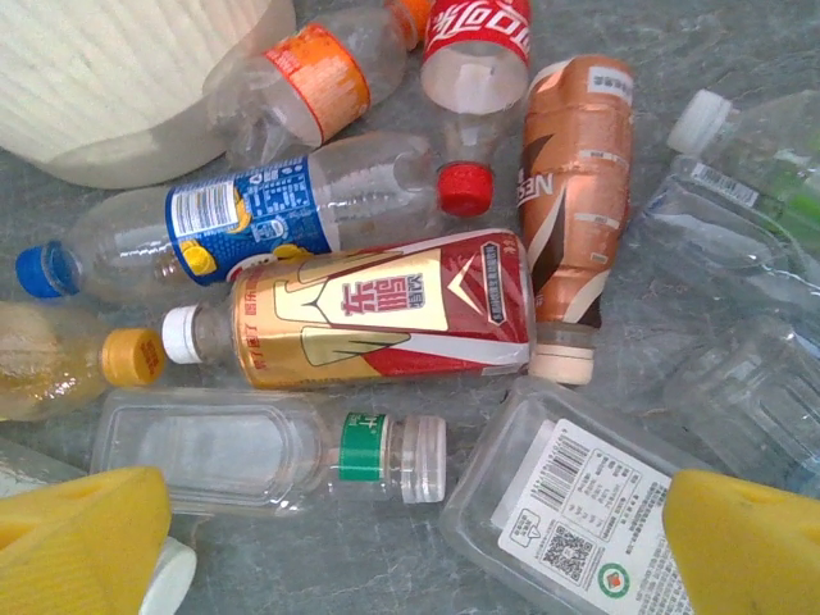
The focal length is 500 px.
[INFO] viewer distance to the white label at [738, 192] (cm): 23.7
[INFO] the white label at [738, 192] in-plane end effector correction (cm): right by 15.4, up by 1.6
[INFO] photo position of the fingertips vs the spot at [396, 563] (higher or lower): higher
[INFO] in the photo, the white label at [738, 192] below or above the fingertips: above
